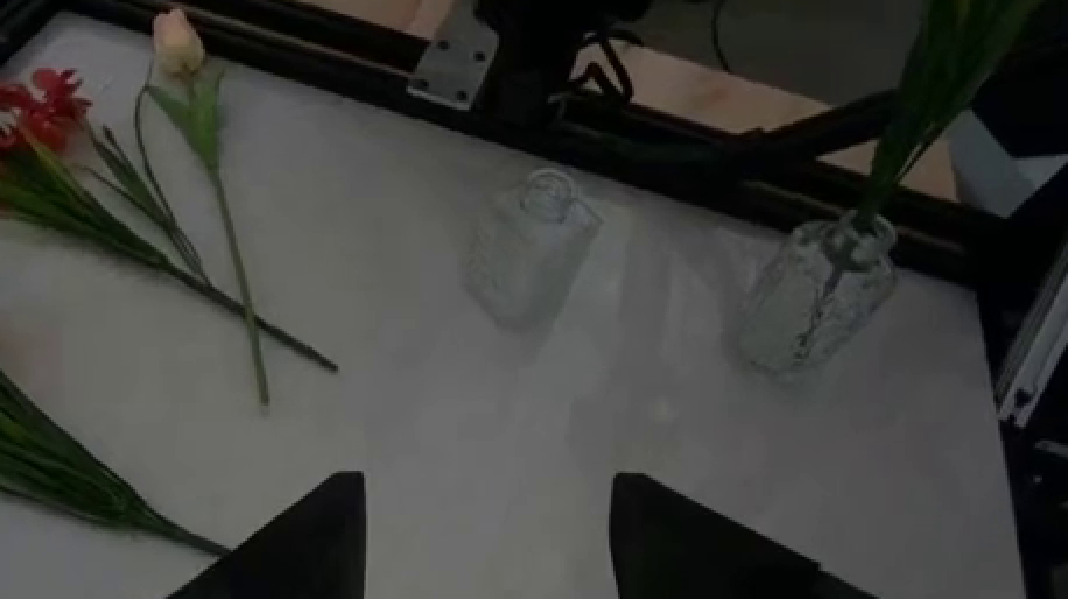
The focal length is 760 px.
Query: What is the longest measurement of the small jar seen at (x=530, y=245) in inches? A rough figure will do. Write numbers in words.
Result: four inches
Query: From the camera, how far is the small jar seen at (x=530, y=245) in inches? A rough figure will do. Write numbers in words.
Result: seventeen inches
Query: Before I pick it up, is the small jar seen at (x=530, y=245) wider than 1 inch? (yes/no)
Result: yes
